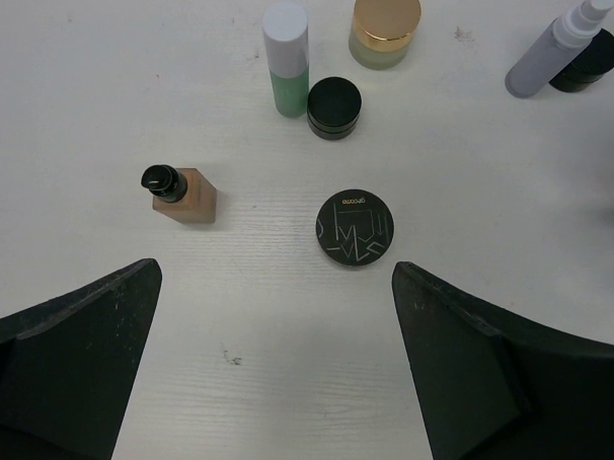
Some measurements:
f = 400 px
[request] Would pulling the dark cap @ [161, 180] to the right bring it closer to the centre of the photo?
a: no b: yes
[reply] b
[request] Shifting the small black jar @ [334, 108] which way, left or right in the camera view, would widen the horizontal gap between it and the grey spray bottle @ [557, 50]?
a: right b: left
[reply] b
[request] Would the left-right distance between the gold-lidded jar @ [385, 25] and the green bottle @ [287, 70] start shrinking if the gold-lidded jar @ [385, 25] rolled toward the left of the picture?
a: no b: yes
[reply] b
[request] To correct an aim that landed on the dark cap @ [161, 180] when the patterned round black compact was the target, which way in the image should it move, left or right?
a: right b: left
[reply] a
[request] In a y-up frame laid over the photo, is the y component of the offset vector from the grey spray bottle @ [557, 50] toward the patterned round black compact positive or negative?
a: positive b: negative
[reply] b
